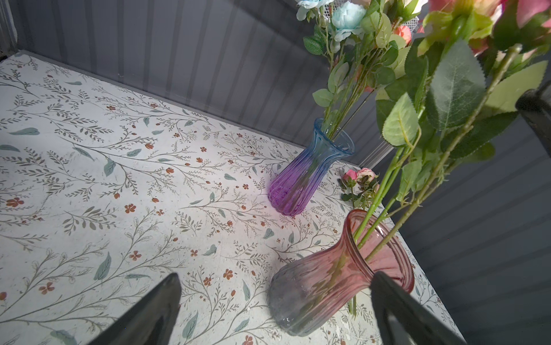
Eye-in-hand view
Comparing the spot at pixel (x=112, y=139) and the spot at pixel (x=382, y=232), the smaller distance from the camera belongs to the spot at pixel (x=382, y=232).
The blue-and-purple vase near (x=306, y=173) has a depth from the camera of 42 cm.
Of the two, the spot at pixel (x=152, y=125) and the spot at pixel (x=427, y=78), the one nearest the camera is the spot at pixel (x=427, y=78).
Of the spot at pixel (x=444, y=150) and the spot at pixel (x=108, y=79), the camera is closer to the spot at pixel (x=444, y=150).
By my estimate, the spot at pixel (x=69, y=201) is 29 cm from the camera.
The Euclidean distance from the spot at pixel (x=69, y=201) to the spot at pixel (x=112, y=139) measures 14 cm.
